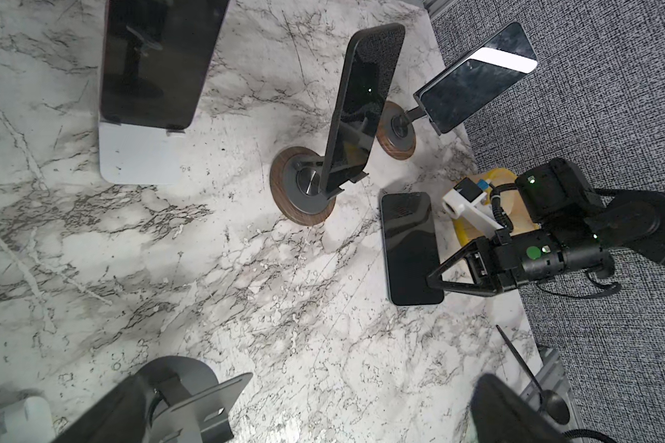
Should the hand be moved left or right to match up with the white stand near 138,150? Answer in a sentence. Measured against the claw, the white stand near 138,150 lies left.
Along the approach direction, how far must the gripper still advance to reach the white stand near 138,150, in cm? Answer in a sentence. The gripper's remaining advance to be level with the white stand near 138,150 is 23.6 cm.
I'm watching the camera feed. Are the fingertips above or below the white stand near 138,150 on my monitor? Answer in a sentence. In the image, the fingertips are below the white stand near 138,150.
